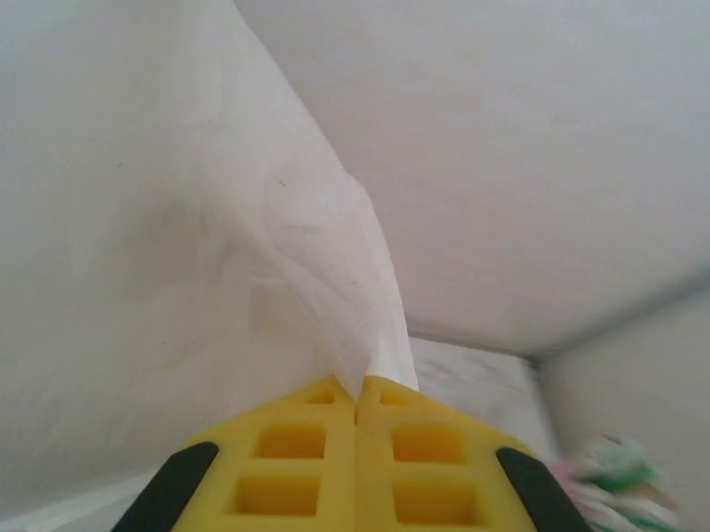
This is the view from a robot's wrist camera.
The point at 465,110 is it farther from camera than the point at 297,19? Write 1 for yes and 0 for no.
1
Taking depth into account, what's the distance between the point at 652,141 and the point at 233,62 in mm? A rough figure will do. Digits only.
439
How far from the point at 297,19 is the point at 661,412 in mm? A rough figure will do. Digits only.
862
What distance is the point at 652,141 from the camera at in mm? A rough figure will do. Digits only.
467
